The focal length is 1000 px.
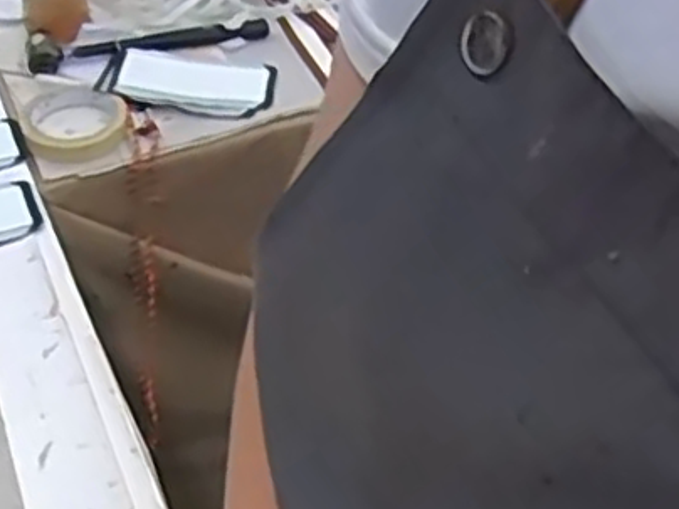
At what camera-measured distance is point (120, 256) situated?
0.926m

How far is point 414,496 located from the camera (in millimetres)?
267

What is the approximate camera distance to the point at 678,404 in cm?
19.9

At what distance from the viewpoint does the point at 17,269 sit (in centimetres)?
76.9

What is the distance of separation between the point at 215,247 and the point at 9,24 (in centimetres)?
33.0

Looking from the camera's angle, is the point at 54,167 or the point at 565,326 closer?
the point at 565,326

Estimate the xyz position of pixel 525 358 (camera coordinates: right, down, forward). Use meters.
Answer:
(0.042, 0.023, 0.229)

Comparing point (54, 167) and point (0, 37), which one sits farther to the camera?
point (0, 37)

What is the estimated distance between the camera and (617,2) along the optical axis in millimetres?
213

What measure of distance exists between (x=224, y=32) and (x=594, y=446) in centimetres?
85.2

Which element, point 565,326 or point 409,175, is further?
point 409,175

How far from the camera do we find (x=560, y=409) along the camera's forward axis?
223 millimetres

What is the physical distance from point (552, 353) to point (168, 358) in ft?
2.861

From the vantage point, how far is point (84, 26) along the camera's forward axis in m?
0.994

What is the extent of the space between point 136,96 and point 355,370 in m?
0.708

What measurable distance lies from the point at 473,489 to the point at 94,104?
76.8 centimetres

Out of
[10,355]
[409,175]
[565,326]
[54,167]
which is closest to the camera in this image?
[565,326]

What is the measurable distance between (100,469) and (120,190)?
31.8 cm

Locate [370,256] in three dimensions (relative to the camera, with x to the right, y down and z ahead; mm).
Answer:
(8, 0, 264)

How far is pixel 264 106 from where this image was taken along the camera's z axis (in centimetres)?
93.4

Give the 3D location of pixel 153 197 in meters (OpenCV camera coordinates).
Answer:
(-0.170, -0.052, 0.908)

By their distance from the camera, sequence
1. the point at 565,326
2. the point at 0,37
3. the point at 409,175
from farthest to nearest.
the point at 0,37
the point at 409,175
the point at 565,326

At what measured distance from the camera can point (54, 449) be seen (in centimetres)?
65.5
